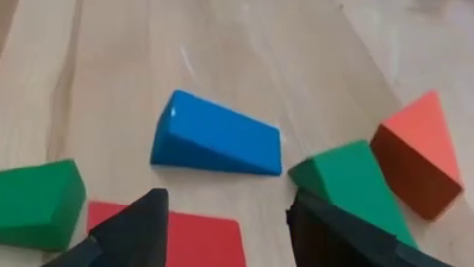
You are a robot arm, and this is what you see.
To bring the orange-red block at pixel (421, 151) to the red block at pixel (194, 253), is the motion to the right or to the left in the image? left
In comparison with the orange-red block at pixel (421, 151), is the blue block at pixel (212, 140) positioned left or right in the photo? left
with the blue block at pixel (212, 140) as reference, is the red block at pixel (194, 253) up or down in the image down
